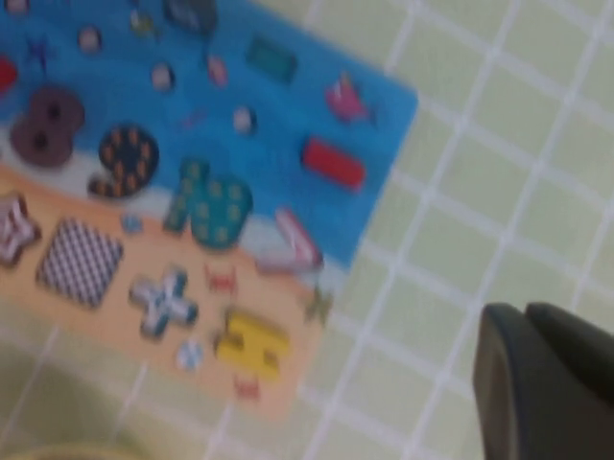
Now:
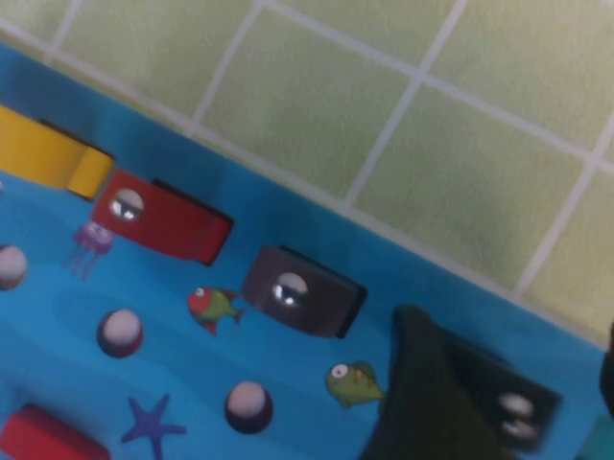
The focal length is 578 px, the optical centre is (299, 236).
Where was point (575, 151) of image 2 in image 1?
out of view
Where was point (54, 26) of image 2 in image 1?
out of view
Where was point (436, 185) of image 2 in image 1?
out of view
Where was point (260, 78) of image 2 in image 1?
out of view
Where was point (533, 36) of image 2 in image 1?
out of view
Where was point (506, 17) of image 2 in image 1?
out of view
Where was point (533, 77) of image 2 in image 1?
out of view
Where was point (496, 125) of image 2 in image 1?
out of view
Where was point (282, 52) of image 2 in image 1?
out of view
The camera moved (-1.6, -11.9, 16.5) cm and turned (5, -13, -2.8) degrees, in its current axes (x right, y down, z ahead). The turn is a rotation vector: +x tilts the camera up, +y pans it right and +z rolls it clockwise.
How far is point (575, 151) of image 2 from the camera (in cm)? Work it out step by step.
Match in image 1: out of view, so can't triangulate
Depth by eye ~ 15.3 cm
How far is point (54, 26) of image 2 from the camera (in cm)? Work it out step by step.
Match in image 1: out of view, so can't triangulate
Depth by eye ~ 17.7 cm
